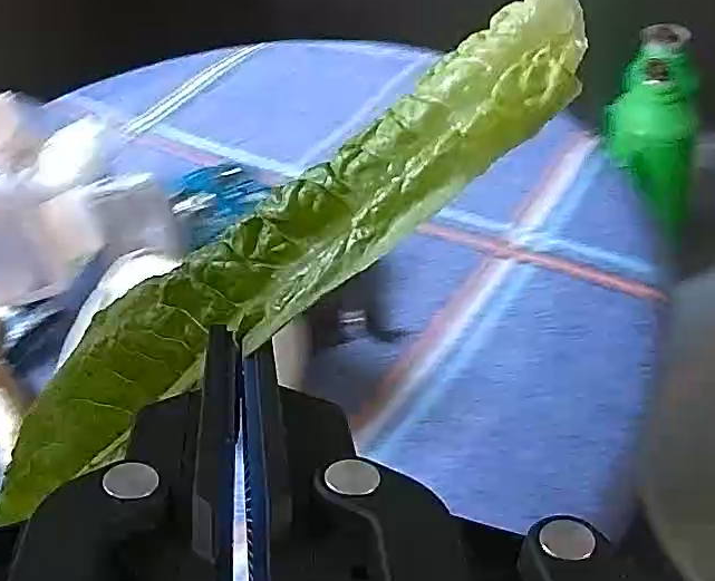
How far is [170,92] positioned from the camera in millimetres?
528

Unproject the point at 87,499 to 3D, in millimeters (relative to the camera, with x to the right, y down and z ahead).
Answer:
(-30, 26, 74)

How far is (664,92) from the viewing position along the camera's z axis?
0.840 metres

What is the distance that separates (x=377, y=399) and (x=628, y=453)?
0.341 ft

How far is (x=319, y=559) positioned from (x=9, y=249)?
0.275 metres

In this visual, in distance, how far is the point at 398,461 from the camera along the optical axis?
25.6cm

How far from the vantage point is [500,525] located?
22.9 centimetres

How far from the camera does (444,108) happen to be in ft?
0.379

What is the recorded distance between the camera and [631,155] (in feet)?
2.922

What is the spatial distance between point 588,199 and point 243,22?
3.319 ft

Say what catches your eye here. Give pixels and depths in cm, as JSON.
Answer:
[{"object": "green bottle", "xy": [654, 124], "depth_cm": 85.5}, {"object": "lettuce leaf", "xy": [310, 203], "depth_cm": 12.5}]

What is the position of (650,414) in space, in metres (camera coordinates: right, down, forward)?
(0.118, 0.052, 0.255)

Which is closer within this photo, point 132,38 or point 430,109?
point 430,109

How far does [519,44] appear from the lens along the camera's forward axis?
0.362 feet

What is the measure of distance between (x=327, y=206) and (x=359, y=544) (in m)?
0.065

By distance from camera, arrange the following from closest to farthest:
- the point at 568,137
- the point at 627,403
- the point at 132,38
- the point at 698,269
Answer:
the point at 627,403 → the point at 568,137 → the point at 698,269 → the point at 132,38

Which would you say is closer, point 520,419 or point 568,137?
point 520,419

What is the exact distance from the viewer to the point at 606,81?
1180mm
